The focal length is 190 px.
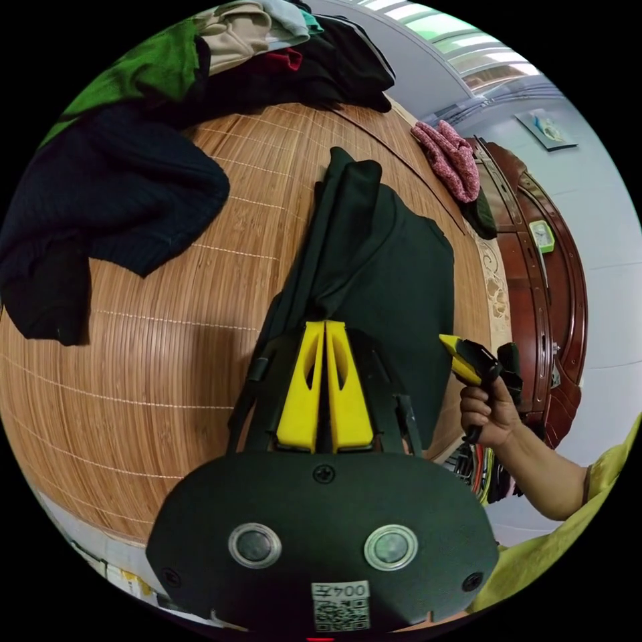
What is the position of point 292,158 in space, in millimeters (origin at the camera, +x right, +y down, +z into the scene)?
(-41, -227, 192)

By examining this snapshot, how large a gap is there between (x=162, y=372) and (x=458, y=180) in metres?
0.984

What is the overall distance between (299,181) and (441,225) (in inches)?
17.69

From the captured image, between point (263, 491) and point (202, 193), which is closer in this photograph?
point (263, 491)

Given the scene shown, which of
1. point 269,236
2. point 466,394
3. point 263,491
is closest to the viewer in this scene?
point 263,491

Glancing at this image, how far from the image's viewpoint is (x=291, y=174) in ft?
0.622

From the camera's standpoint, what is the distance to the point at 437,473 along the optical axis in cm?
4.4

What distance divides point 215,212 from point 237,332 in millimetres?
113

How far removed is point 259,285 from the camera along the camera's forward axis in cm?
16.5

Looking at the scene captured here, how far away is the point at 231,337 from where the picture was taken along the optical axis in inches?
5.88

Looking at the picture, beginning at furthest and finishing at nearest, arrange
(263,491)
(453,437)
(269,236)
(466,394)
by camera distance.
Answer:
(453,437) → (466,394) → (269,236) → (263,491)

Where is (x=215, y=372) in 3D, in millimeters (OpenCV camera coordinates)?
(-89, 37, 139)

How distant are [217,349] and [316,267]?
4.86 inches

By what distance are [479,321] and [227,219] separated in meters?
0.762

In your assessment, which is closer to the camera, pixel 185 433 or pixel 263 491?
pixel 263 491

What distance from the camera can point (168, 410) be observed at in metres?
0.114

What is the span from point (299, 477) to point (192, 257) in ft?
0.569

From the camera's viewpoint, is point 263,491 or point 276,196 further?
point 276,196

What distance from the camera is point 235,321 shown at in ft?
0.499

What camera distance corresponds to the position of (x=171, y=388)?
0.118 meters

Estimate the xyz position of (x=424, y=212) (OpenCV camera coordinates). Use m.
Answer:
(0.249, -0.279, 0.374)

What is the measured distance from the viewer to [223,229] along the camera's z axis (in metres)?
0.149

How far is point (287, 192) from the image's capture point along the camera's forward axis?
18.6 cm
